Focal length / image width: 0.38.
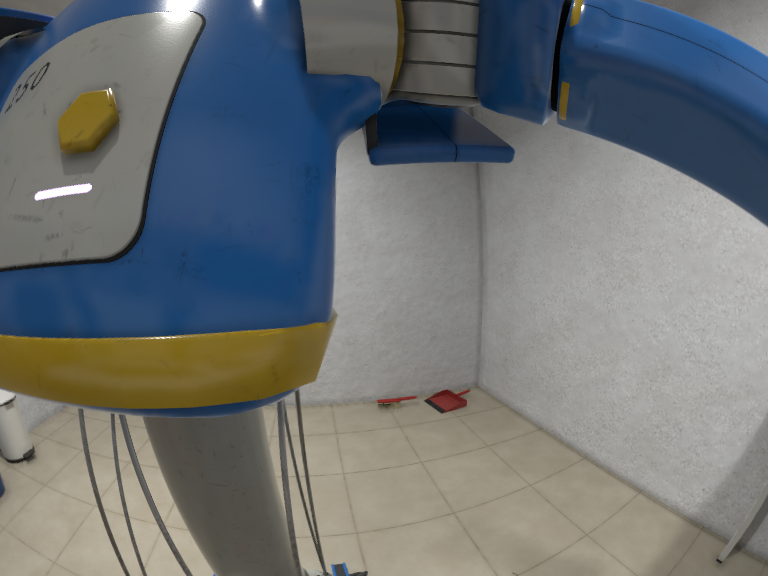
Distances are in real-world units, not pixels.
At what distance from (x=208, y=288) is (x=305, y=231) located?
0.043 meters

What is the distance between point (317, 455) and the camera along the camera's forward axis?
1348mm

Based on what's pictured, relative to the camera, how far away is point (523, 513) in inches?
33.16

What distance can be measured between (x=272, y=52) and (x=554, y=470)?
164.8 cm

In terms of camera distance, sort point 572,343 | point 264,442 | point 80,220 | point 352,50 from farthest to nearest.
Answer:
point 572,343
point 264,442
point 352,50
point 80,220

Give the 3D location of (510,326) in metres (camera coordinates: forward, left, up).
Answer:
(1.877, -0.865, -0.263)

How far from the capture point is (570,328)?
1.341 metres

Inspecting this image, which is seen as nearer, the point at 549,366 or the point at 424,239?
the point at 549,366

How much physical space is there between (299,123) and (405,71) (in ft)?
0.268

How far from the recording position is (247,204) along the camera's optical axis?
9.9 centimetres

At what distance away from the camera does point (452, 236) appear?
2139 millimetres

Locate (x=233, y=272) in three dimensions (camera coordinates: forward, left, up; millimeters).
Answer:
(95, 53, 5)

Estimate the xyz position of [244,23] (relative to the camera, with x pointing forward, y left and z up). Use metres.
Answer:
(0.096, 0.072, 0.136)

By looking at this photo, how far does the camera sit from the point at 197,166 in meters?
0.088

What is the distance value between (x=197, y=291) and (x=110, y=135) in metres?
0.075

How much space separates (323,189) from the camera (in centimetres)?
11.9

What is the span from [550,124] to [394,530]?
2.132 meters

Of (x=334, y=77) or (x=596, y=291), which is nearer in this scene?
(x=334, y=77)

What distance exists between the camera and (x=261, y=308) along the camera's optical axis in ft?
0.326

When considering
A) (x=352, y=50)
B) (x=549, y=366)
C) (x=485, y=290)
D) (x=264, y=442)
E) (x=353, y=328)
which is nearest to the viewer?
(x=352, y=50)

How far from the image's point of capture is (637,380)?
900 millimetres

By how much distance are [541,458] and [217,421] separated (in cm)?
154.6

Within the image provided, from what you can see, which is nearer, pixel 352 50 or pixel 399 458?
pixel 352 50
